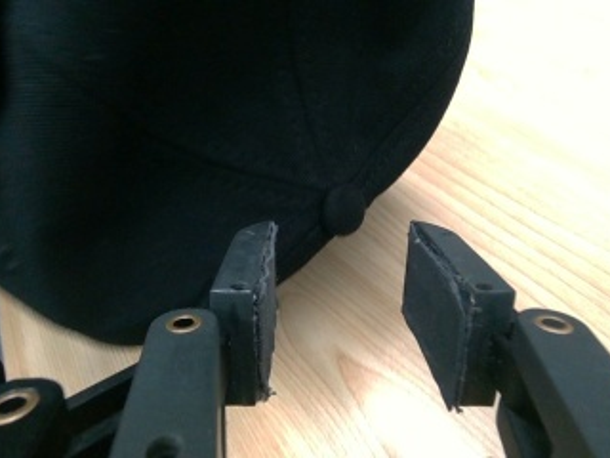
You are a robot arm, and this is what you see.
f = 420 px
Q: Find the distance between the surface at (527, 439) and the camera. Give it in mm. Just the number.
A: 61
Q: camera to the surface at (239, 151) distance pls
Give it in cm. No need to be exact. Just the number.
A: 13
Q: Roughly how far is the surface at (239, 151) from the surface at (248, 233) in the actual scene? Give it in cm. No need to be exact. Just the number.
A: 4
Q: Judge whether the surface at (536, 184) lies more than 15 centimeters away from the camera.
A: Yes
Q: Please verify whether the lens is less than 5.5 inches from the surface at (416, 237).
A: Yes
